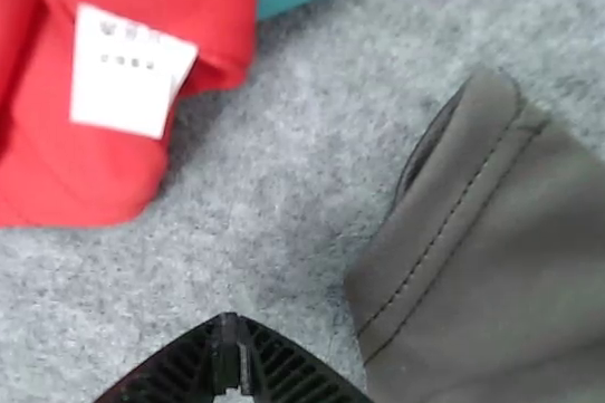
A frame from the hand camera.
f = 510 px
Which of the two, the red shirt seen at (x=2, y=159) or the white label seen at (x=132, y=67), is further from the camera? red shirt
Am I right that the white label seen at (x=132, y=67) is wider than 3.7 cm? no
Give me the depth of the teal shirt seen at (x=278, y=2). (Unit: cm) 9.6
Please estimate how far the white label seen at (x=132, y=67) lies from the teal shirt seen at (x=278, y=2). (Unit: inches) 1.4
